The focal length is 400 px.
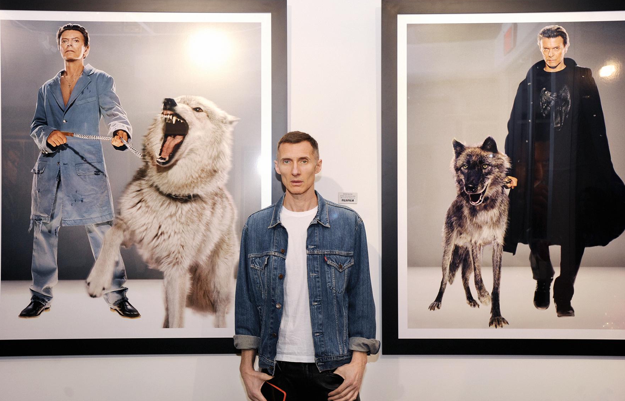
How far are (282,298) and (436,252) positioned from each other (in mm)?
840

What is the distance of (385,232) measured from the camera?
6.35 feet

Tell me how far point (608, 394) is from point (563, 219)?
889 mm

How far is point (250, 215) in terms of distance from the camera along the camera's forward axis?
1686 mm

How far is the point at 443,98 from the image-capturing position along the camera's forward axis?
1941 millimetres

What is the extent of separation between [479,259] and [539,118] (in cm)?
74

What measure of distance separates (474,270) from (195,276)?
53.2 inches

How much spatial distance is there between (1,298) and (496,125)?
254 cm

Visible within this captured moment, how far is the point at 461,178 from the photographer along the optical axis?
1939 mm

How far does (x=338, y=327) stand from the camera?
1533 mm

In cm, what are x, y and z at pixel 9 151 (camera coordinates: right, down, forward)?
(-147, -24, 192)

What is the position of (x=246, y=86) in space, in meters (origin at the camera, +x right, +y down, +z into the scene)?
(-0.32, -0.56, 1.94)

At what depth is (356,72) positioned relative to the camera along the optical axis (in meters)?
1.99

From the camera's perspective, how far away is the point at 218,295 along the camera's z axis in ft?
6.30

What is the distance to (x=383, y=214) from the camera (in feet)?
6.36

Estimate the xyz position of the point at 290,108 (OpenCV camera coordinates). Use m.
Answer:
(-0.11, -0.45, 1.97)

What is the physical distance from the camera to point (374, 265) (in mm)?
1979

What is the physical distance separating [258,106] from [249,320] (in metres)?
1.00
